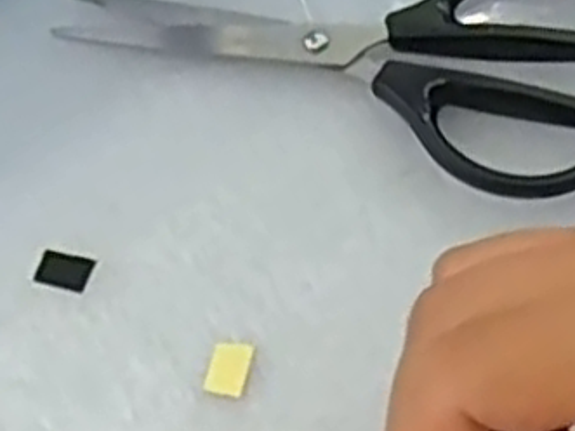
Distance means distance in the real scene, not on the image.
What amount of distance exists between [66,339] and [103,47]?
0.091 metres

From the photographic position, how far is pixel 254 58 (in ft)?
1.091

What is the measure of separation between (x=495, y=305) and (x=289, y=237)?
0.341 ft

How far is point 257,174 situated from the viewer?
0.318 meters

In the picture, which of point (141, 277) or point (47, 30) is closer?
point (141, 277)

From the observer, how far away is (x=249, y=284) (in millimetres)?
304

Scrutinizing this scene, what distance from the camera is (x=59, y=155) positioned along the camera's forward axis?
0.324 m

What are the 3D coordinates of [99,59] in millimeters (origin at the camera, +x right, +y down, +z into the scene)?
(-56, -46, 336)

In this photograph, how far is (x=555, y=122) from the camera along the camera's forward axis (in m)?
0.315

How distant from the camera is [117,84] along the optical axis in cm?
33.3

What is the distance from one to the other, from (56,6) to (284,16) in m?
0.070

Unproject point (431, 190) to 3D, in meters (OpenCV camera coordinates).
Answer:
(0.040, -0.007, 0.312)

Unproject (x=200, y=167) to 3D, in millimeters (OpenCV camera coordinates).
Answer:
(-24, -14, 320)

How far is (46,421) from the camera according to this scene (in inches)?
11.43

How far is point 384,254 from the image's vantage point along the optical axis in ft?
1.001

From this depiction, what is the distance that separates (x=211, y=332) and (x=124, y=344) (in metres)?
0.023

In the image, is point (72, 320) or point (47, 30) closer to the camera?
point (72, 320)

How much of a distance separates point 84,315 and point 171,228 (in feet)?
0.108

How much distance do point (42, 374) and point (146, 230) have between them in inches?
1.85

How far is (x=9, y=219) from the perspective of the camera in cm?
31.5
